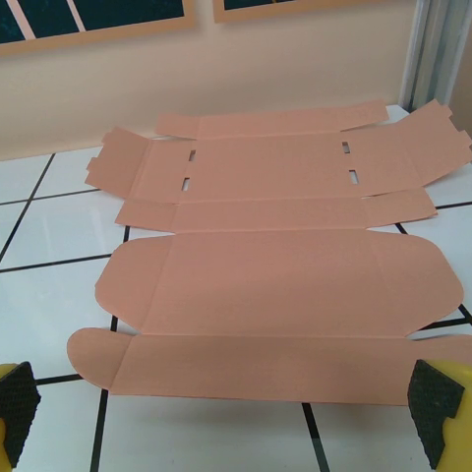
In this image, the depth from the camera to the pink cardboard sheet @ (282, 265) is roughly 0.26 metres.
